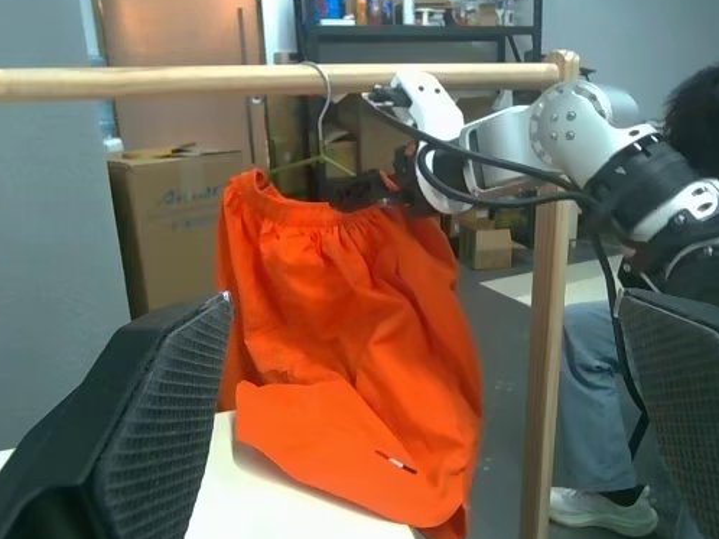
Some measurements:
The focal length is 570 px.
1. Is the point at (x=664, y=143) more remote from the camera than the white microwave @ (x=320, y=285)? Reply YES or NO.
This photo doesn't show any white microwave.
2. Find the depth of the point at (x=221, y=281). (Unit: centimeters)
56.8 centimeters.
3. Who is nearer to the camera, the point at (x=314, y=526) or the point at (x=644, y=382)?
The point at (x=644, y=382).
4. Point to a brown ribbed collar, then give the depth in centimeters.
I can't see the brown ribbed collar here.
